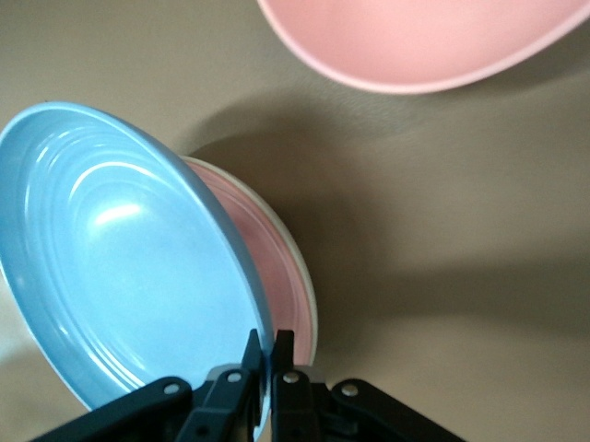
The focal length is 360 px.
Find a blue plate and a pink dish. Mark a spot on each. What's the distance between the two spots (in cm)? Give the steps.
Blue plate: at (130, 272), depth ≈ 21.6 cm
Pink dish: at (275, 253), depth ≈ 19.8 cm
Gap across the image ≈ 9.0 cm
Depth gap = 21.6 - 19.8 = 1.8 cm
Straight-line distance = √(gap across the image² + depth gap²) = √(9.0² + 1.8²) = 9.2 cm
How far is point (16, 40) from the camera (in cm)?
32.2
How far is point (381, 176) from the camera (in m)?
0.195
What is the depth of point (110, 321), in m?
0.237
